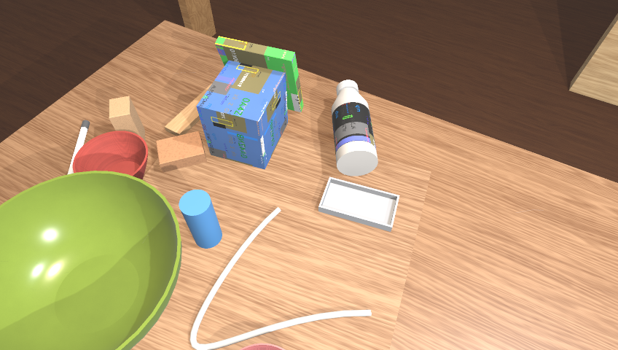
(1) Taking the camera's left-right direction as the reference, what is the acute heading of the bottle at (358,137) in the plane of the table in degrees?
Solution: 88°
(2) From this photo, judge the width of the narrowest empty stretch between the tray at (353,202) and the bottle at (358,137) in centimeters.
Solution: 1.1 cm
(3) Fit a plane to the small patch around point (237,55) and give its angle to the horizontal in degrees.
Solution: 74°
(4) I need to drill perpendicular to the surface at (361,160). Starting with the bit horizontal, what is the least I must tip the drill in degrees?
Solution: 0°
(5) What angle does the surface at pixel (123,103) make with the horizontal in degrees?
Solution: 0°
